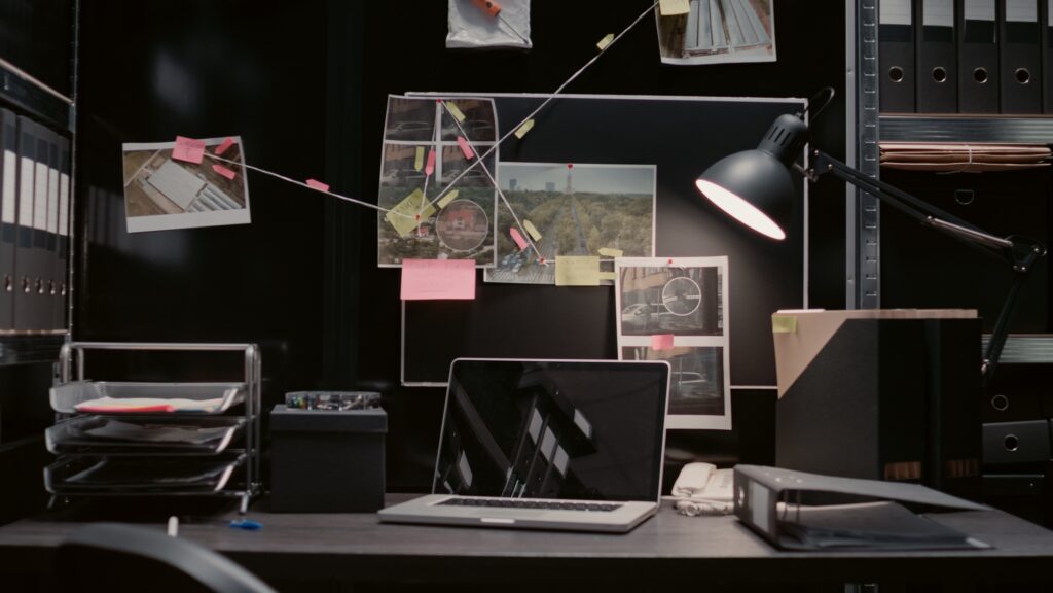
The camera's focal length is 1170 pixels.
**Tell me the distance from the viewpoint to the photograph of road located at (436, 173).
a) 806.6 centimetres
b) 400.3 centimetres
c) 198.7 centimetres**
c)

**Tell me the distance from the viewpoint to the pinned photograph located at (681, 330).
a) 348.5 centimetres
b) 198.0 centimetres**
b)

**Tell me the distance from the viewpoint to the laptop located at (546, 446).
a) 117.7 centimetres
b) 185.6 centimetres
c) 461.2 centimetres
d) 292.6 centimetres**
b)

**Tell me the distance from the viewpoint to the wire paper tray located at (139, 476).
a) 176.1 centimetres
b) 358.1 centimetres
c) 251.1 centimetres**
a)

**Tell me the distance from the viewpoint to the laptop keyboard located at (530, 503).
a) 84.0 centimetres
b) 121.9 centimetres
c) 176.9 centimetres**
c)

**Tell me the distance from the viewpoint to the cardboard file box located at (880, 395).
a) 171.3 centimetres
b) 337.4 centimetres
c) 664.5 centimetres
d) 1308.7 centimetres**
a)

